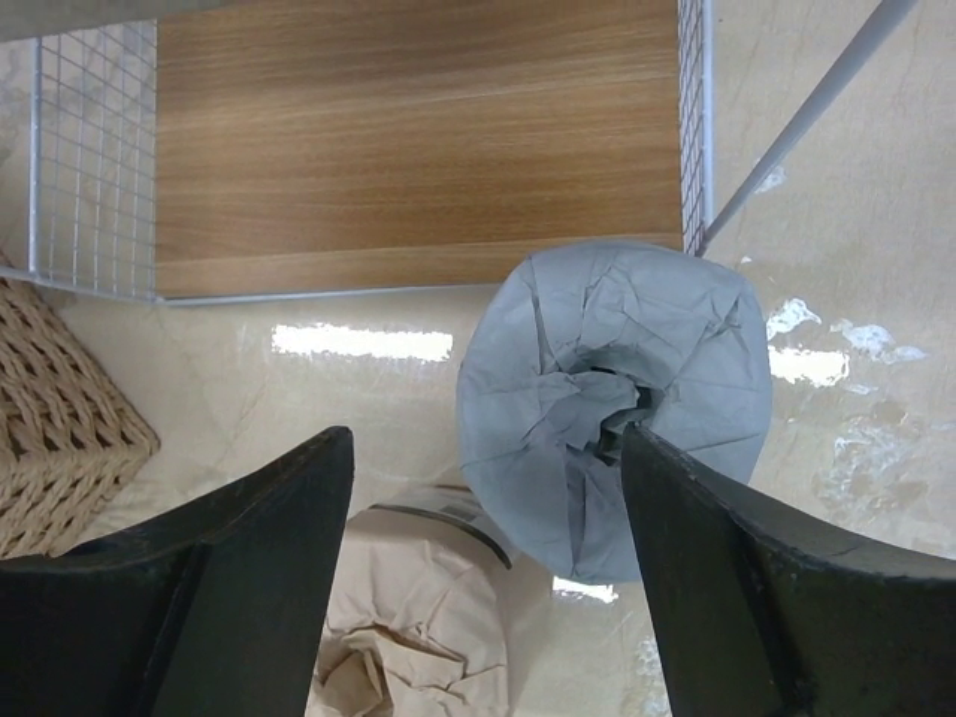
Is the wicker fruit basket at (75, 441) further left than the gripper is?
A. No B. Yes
B
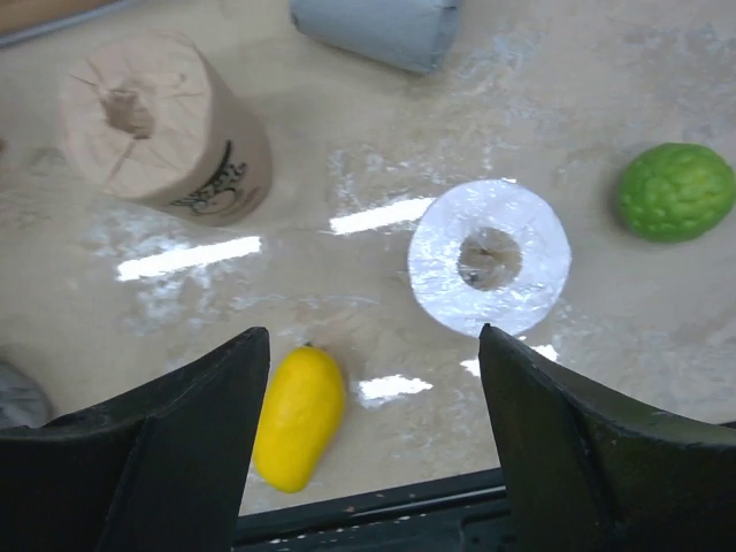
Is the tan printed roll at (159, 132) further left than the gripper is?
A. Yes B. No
A
